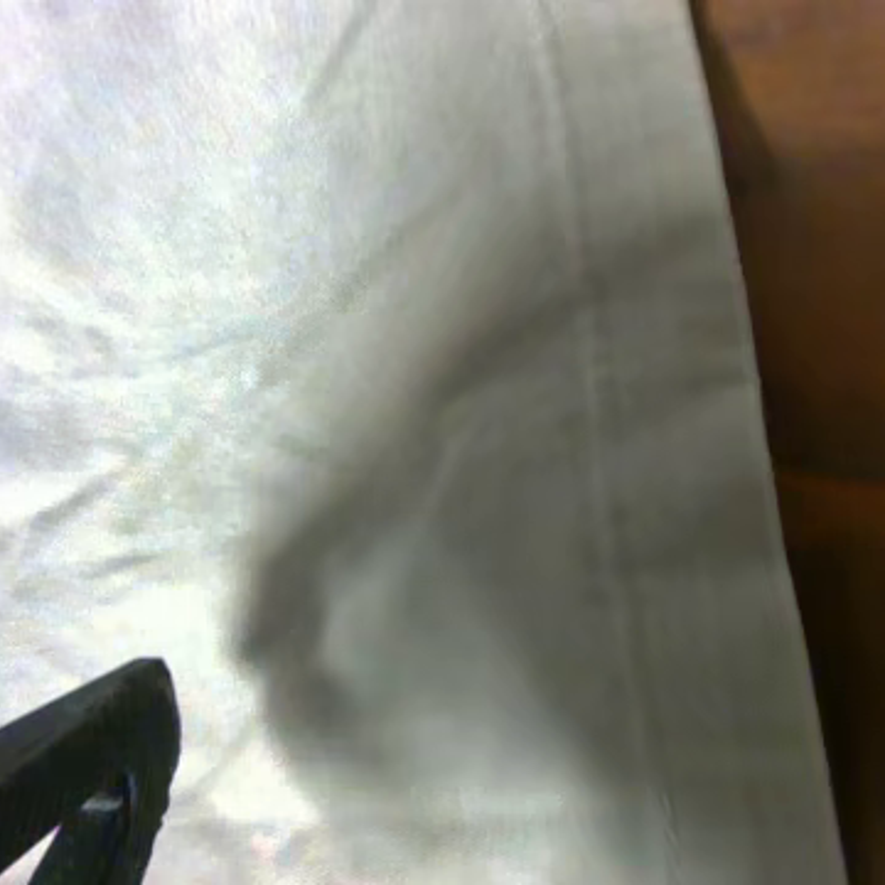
Q: Sideways, where's the white cloth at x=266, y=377 compared to the fingertips?
A: Roughly 2 inches left.
Q: How much do I need to move up or down, in my own frame, to center the gripper on the white cloth?
A: A correction of 1 inch up.
Q: Robot, how far forward along the gripper's axis is the white cloth from your fingertips?
A: 2 inches forward.
